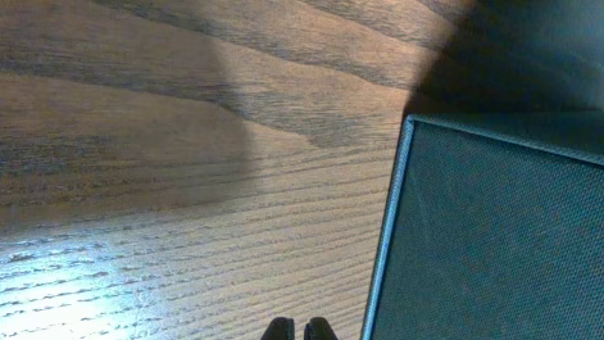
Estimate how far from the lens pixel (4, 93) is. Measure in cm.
7.6 centimetres
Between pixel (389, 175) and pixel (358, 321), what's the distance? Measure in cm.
6.3 centimetres
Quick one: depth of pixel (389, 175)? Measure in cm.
15.1 centimetres
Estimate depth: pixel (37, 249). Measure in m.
0.087 metres
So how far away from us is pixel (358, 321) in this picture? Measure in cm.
16.7 centimetres
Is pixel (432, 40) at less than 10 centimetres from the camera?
nope
